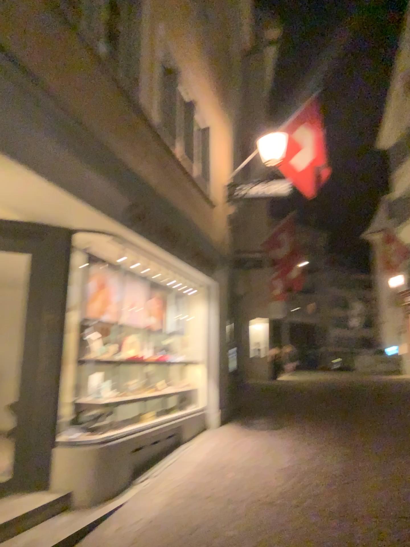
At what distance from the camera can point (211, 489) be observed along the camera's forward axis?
4395 mm

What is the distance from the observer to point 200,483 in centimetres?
457

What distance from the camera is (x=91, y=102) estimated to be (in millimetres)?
4152

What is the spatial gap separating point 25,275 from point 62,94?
64.0 inches

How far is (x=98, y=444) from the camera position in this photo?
4.26 meters

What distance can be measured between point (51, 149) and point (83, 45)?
4.62 ft

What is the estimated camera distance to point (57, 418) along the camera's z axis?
4.05 metres

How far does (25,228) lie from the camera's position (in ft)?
13.7

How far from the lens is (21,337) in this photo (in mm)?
4059

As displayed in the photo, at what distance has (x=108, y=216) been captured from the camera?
4.34 m

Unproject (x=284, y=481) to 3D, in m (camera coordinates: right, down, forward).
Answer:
(0.81, 2.17, 4.63)

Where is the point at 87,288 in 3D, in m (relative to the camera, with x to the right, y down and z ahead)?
(-1.25, 0.22, 4.87)

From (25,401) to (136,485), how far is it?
1.46m

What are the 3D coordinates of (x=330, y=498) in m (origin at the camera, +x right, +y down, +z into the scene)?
(1.17, 2.12, 4.20)

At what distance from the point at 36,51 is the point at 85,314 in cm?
254

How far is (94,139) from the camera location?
4.16 meters
